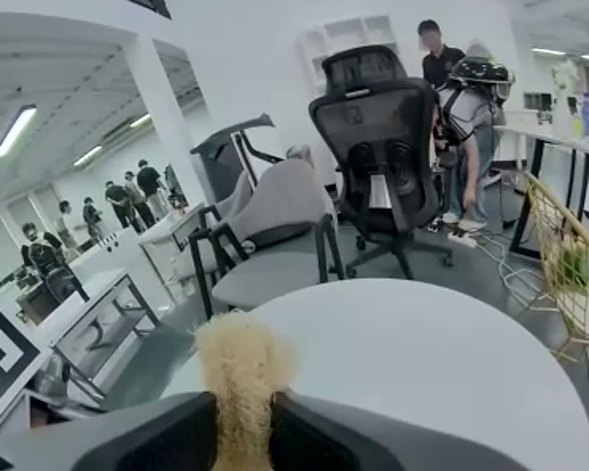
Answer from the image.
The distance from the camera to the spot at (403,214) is 1.101 meters.
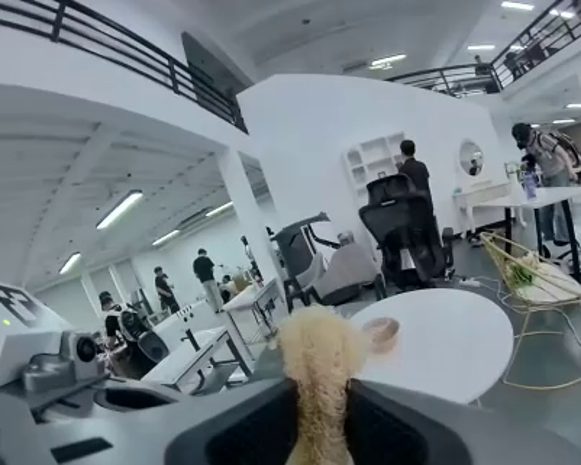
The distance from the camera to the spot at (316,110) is 3.376 meters.
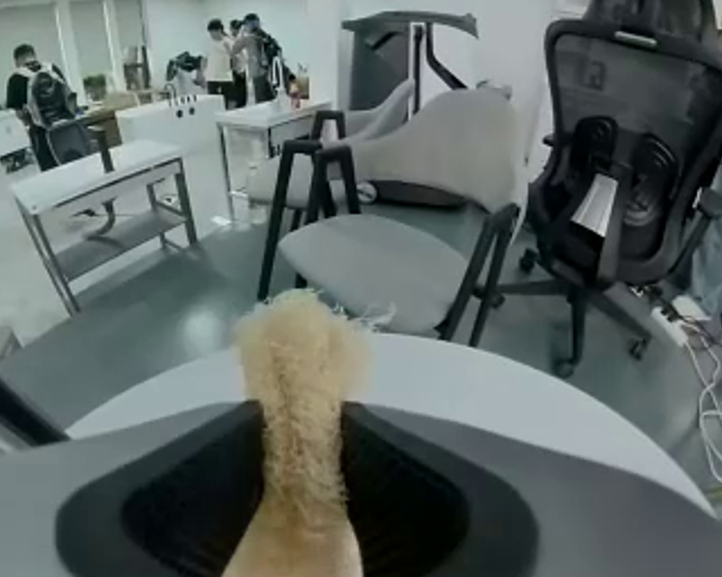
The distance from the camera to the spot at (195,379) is 0.243 meters.
